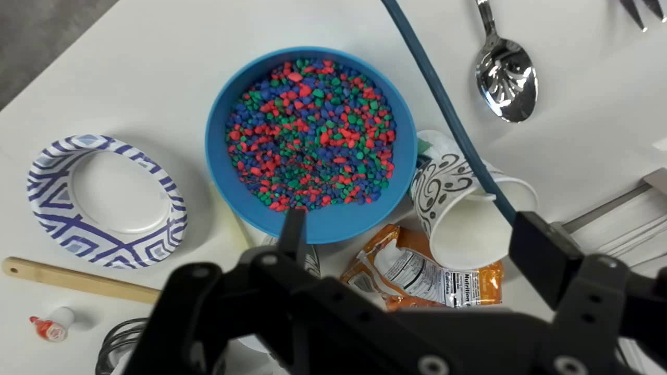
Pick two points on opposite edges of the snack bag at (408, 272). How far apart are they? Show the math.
Real size: about 14.5 cm
Opposite edges: (358, 253), (492, 304)
Size in the image = sqrt((492 - 358)^2 + (304 - 253)^2) = 143 px
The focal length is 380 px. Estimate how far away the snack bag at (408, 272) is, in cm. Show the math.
Depth = focal length * real size / size in the image = 380 * 14.5 / 143 = 38.5 cm
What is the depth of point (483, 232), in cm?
32.0
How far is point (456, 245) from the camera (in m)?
0.316
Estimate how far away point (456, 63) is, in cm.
34.4
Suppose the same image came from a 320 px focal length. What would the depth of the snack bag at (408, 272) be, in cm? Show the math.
Depth = focal length * real size / size in the image = 320 * 14.5 / 143 = 32.4 cm
